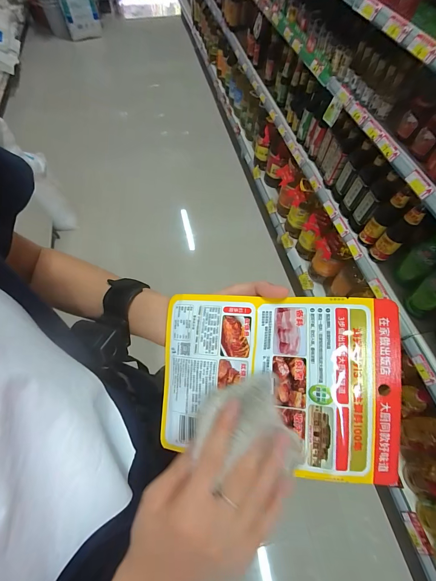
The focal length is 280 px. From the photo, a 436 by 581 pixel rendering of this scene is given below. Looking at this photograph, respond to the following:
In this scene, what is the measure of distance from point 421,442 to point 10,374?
134.0 centimetres

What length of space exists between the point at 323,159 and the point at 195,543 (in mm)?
1493

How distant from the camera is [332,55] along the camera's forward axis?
3.578 ft

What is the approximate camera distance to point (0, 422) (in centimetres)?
17.4

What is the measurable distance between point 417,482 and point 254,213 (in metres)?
2.051

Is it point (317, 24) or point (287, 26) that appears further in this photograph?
point (287, 26)

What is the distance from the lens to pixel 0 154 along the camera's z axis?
255 millimetres

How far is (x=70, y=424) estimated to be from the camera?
0.728 feet

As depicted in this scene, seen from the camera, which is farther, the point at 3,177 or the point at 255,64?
the point at 255,64

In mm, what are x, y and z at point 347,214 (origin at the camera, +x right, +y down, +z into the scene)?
(554, -328, 1220)

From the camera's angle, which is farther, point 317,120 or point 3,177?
point 317,120

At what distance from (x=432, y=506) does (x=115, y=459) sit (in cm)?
134.1

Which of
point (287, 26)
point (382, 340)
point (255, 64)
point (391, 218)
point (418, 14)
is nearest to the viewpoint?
point (382, 340)

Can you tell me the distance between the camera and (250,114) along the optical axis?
2.147 meters

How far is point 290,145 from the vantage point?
1554mm

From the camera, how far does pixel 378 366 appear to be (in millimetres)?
233

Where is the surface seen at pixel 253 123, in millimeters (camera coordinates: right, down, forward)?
(263, -1244, 2120)

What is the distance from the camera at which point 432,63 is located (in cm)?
70.7

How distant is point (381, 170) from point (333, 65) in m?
0.466

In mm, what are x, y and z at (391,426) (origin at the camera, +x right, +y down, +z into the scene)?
(140, 110, 230)

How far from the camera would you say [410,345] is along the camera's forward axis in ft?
3.176

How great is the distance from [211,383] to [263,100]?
2052 mm

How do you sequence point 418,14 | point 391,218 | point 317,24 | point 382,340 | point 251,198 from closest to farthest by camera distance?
point 382,340, point 418,14, point 391,218, point 317,24, point 251,198
